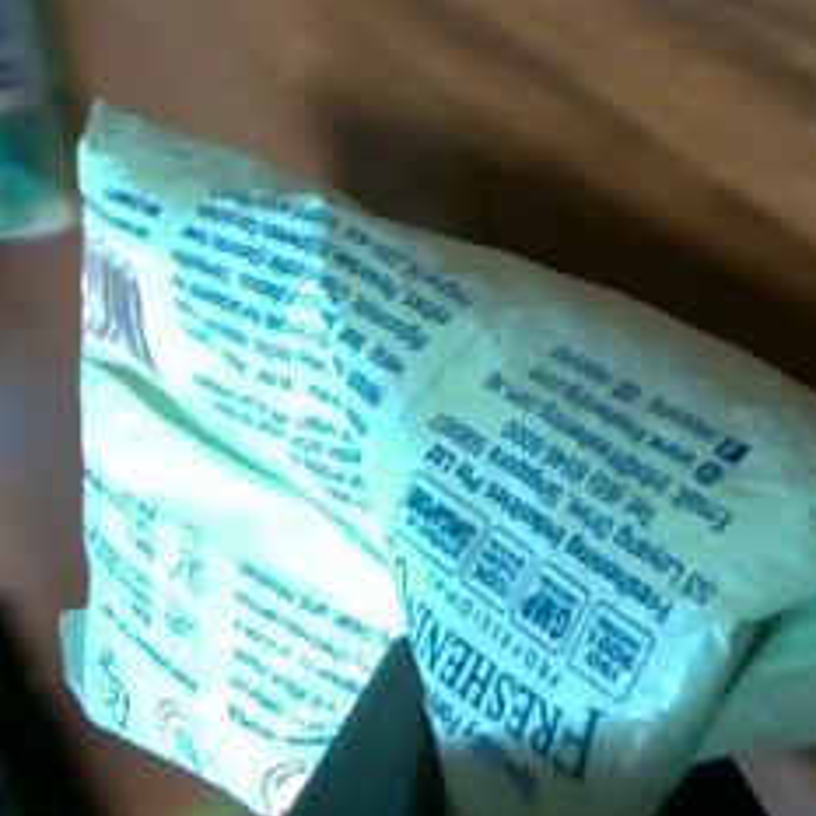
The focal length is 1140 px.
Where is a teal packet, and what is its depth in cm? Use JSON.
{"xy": [429, 446], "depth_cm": 8.1}
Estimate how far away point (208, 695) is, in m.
0.117
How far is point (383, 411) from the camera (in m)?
0.085
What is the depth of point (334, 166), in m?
0.160
